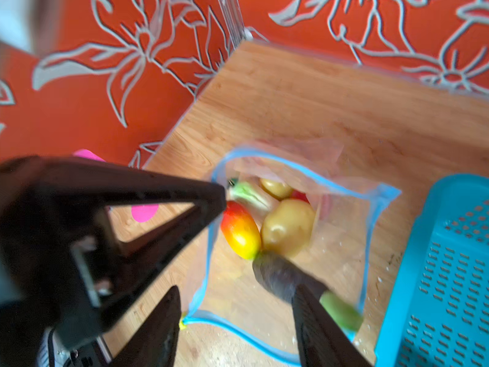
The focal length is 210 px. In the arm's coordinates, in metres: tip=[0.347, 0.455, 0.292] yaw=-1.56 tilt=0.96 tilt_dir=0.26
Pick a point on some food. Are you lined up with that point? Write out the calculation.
Food: pixel (286, 227)
Going straight down, the gripper lands at: (293, 286)
Gap right in the picture ≈ 0.009 m (measured parallel to the ground, though from here the point appears left of the landing spot)
Gap up in the picture ≈ 0.066 m
Picture right, in the arm's axes = (cos(yaw), sin(yaw)) = (cos(-1.56), sin(-1.56)) = (0.011, -1.000)
Picture up, in the arm's axes = (-sin(yaw), cos(yaw)) = (1.000, 0.011)
Move = gap right × picture right + gap up × picture up = 0.009 × (0.011, -1.000) + 0.066 × (1.000, 0.011) = (0.066, -0.008) m
Target = tip + move = (0.347, 0.455) + (0.066, -0.008) = (0.413, 0.447) m
Distance to move = √(0.066² + (-0.008)²) = 0.066 m
Lined up (within 0.02 m)? 0.066 ≥ 0.02, so no
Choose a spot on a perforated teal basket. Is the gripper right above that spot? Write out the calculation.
Perforated teal basket: pixel (462, 315)
Going straight down, the gripper lands at: (293, 286)
Gap right in the picture ≈ 0.202 m
Gap up in the picture ≈ -0.032 m
Picture right, in the arm's axes = (cos(yaw), sin(yaw)) = (cos(-1.56), sin(-1.56)) = (0.011, -1.000)
Picture up, in the arm's axes = (-sin(yaw), cos(yaw)) = (1.000, 0.011)
Move = gap right × picture right + gap up × picture up = 0.202 × (0.011, -1.000) + (-0.032) × (1.000, 0.011) = (-0.030, -0.202) m
Target = tip + move = (0.347, 0.455) + (-0.030, -0.202) = (0.317, 0.253) m
Distance to move = √((-0.030)² + (-0.202)²) = 0.204 m
Lined up (within 0.02 m)? 0.204 ≥ 0.02, so no
